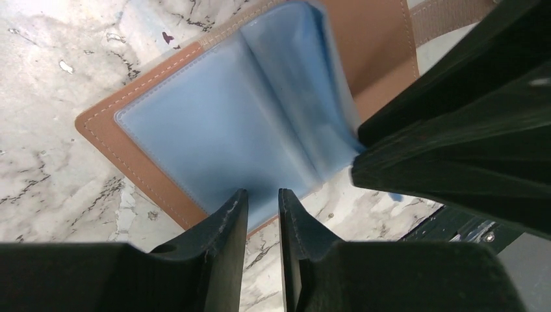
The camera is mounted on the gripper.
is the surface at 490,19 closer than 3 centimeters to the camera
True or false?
False

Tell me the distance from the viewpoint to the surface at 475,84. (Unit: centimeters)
It's 8.9 centimeters away.

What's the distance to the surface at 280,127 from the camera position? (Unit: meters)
The camera is 0.144 meters from the surface at 280,127.

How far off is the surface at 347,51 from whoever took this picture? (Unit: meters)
It's 0.144 meters away.

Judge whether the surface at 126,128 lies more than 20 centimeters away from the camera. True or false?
False

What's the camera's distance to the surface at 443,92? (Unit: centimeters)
Somewhere near 9.5 centimeters.

